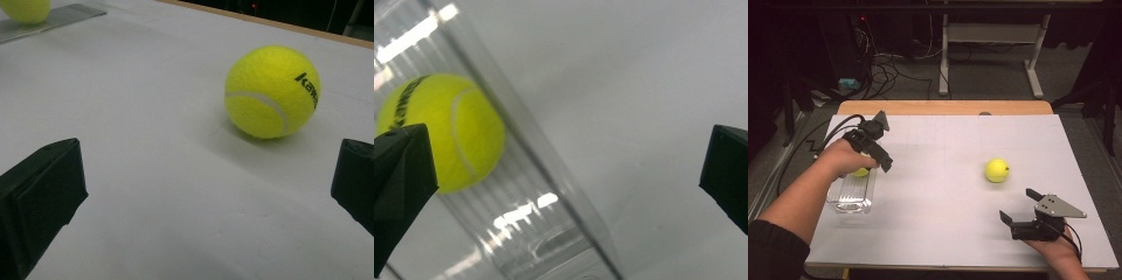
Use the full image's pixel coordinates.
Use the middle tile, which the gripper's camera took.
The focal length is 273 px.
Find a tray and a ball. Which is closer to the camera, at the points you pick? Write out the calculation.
Tray: pixel (542, 244), depth ≈ 21.5 cm
Ball: pixel (444, 131), depth ≈ 13.1 cm
Depths: 13.1 < 21.5
Closer to the camera: ball
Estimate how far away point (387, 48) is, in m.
0.178
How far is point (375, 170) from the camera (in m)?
0.062
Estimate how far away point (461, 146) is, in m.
0.135
